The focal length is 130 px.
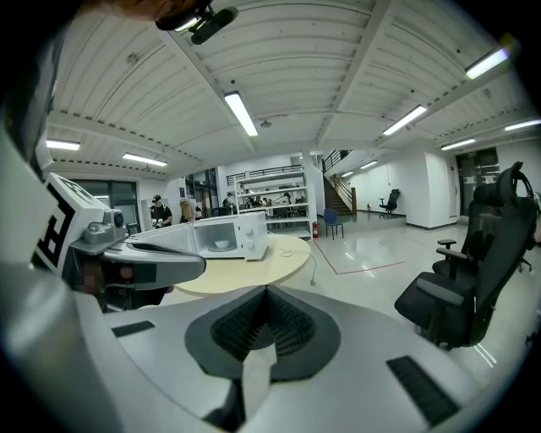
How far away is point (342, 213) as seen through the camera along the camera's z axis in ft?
16.07

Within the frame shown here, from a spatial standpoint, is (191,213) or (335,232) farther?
(191,213)

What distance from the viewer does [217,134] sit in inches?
102.53

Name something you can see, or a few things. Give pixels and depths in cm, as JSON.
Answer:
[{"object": "bowl", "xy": [221, 244], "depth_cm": 80.7}]

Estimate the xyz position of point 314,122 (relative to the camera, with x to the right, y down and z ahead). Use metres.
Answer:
(1.136, -2.422, 2.480)

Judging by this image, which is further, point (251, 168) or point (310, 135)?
point (251, 168)

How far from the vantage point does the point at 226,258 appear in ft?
2.56

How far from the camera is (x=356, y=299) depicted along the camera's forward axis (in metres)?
1.13

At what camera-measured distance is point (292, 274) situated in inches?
21.22

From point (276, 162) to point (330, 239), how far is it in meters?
3.69

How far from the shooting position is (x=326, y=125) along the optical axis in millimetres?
2437

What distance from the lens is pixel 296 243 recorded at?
0.92 metres

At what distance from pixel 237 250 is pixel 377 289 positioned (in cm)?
170.5

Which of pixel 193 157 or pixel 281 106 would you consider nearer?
pixel 281 106

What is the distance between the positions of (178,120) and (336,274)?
3872 mm

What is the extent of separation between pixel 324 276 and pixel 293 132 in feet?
11.30

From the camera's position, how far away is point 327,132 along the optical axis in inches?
103.03

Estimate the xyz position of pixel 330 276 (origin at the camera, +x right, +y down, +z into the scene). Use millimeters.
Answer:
(928, 767, 1677)
